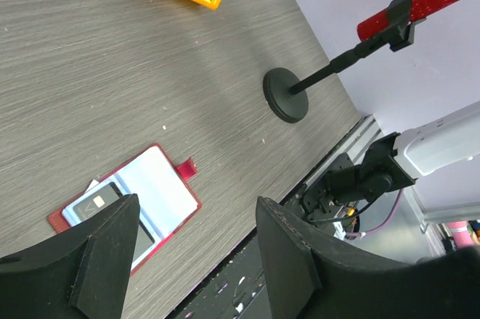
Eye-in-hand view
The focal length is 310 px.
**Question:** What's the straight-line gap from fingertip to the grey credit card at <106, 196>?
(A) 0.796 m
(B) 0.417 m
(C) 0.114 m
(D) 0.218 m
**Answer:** (D)

